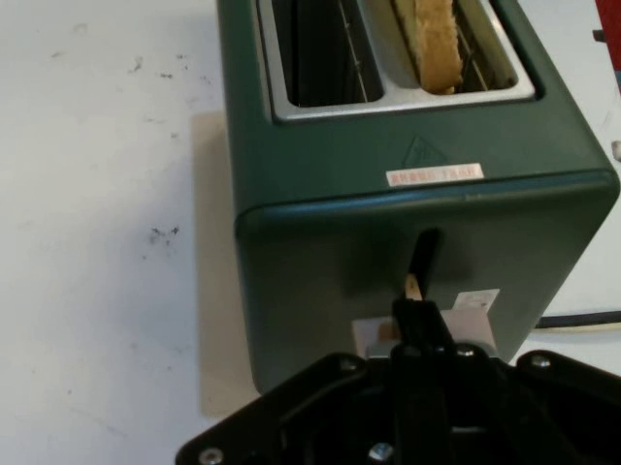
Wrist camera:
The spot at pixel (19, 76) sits 46.6 cm from the camera.
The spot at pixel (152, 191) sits 39.9 cm from the camera.
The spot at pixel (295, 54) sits 33.7 cm from the camera.
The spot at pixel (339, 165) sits 19.0 cm from the camera.
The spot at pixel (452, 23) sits 19.8 cm from the camera.
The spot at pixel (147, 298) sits 35.2 cm from the camera.
